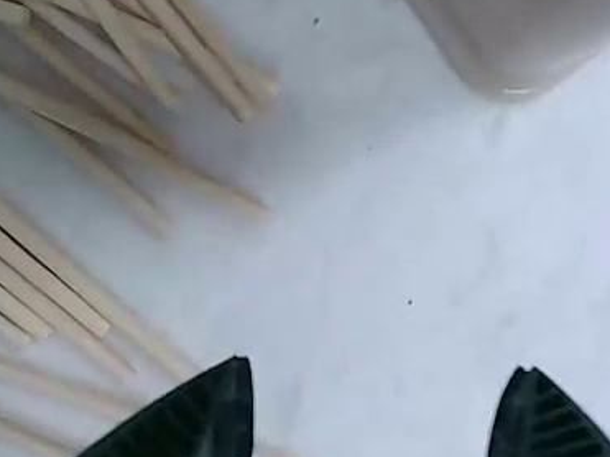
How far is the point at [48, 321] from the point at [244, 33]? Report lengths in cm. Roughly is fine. 10
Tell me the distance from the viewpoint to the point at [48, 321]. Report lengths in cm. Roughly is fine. 20
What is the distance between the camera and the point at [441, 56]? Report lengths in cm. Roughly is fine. 21
